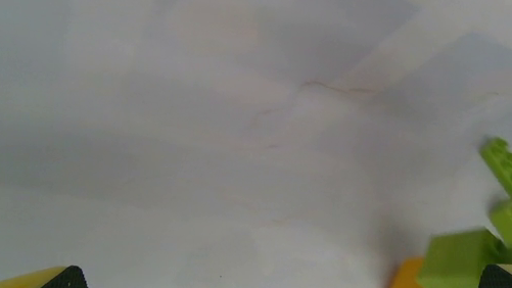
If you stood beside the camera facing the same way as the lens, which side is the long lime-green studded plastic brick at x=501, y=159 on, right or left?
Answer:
right
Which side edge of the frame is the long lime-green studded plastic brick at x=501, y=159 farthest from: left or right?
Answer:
left
